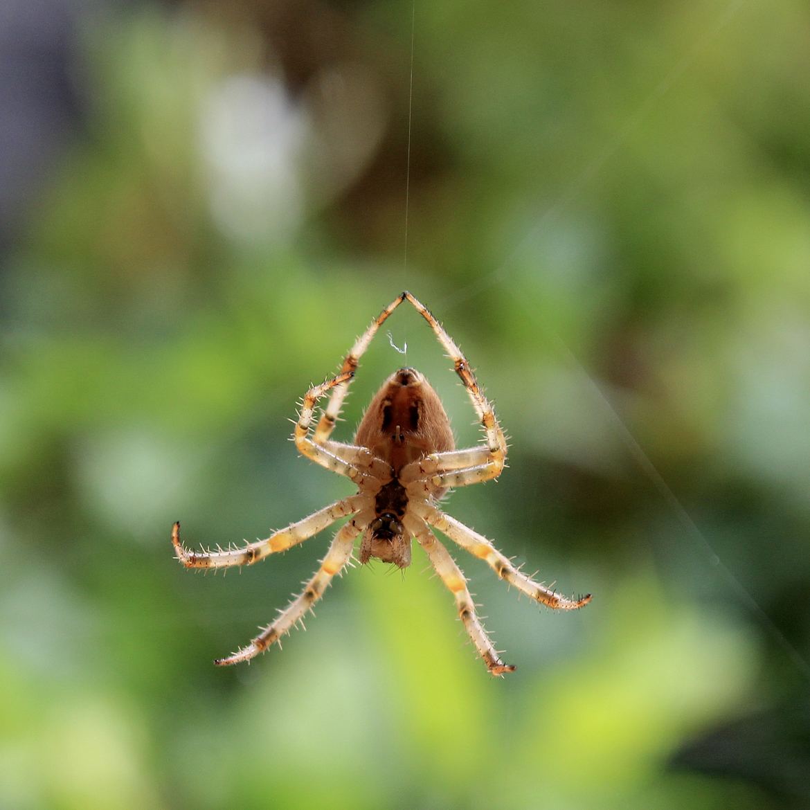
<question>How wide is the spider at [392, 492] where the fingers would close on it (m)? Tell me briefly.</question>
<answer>0.023 metres or so.</answer>
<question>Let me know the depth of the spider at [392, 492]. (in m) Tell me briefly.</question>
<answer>I'd say 0.073 metres.</answer>
